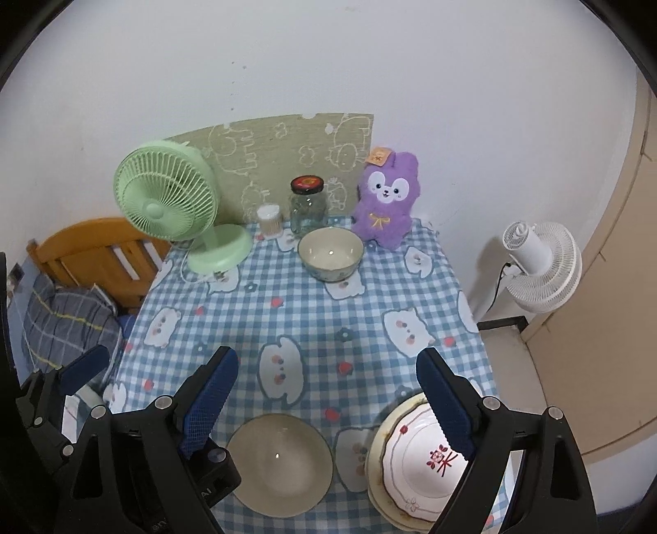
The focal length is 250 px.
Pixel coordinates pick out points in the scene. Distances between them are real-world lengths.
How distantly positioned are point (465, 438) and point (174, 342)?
0.494 metres

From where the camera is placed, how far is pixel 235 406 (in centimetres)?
34.3

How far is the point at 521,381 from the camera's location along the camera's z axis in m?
0.987

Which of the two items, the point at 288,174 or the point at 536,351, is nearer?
the point at 288,174

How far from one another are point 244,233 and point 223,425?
1.449 feet

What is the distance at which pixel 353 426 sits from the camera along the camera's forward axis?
1.064 ft

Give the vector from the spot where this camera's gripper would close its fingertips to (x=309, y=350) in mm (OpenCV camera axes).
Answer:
(-30, 78, 284)

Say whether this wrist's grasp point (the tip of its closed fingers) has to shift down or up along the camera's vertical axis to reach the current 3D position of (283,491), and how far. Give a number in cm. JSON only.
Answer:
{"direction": "down", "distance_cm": 21.3}

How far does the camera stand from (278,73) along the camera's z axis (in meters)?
0.376

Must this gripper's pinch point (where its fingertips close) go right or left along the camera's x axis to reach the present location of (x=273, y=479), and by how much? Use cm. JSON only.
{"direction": "left", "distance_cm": 6.7}

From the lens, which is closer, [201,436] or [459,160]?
[201,436]

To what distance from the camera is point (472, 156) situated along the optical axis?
0.516 m

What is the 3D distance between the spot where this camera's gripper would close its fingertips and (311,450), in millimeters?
199

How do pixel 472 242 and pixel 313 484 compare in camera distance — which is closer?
pixel 313 484

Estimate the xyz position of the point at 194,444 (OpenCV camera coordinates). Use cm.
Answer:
(-4.8, 5.9, 6.8)

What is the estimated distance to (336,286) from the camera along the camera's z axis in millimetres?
503

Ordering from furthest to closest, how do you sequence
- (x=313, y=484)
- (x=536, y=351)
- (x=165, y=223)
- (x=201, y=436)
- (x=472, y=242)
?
(x=536, y=351) > (x=472, y=242) > (x=165, y=223) > (x=313, y=484) > (x=201, y=436)

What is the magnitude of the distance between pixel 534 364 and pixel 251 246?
1.549m

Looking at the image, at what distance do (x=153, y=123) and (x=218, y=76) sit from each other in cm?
19.7

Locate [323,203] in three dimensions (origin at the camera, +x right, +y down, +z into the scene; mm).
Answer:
(-8, -173, 540)

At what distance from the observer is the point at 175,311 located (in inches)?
18.02

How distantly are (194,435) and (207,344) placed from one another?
0.390 m

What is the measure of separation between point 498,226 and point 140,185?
0.942 meters

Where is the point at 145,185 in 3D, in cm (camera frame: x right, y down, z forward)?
(-28.9, -15.3, 30.5)

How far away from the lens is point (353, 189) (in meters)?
0.598

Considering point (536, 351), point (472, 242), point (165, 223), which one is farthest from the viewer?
point (536, 351)

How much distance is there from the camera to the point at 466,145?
0.494 m
